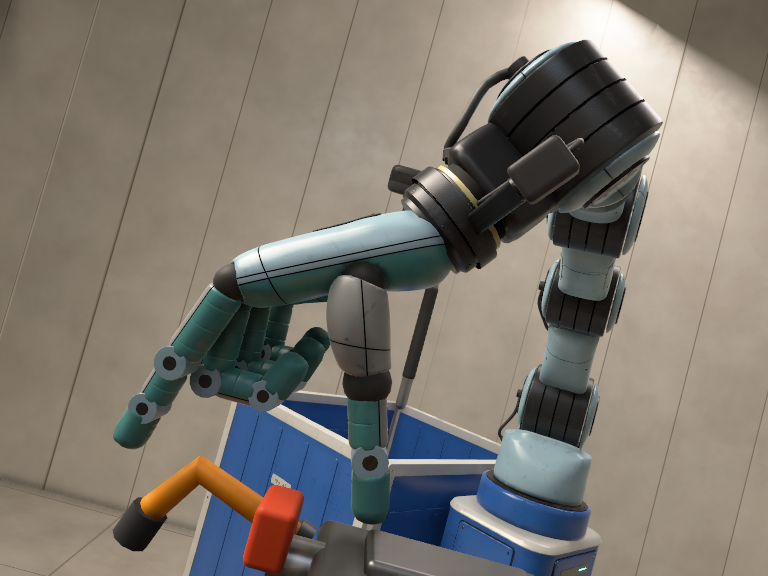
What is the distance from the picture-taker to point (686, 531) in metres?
2.115

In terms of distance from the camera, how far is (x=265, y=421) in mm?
1219

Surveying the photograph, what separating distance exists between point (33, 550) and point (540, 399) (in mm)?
1532

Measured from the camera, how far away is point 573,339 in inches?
37.71

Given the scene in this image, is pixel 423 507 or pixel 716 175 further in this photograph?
pixel 716 175

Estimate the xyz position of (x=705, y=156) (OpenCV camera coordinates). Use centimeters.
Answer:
(117.0, -47.9, 215.9)

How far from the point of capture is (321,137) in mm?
2139

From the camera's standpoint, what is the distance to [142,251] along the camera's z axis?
6.940ft

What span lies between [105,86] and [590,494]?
7.441ft

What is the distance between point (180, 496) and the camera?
338 mm

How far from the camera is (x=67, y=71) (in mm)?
2132

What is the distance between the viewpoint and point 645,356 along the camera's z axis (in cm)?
213.2

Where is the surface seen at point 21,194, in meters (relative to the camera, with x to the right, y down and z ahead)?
(-1.292, -0.333, 2.115)

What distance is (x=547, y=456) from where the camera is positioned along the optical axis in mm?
1032

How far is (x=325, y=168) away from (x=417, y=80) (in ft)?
1.519

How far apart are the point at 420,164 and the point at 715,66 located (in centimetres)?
114.1

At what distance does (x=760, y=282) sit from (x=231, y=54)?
2.083 metres

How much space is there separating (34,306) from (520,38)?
199.2cm

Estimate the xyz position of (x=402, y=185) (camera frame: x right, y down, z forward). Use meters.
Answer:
(0.047, -0.258, 1.493)
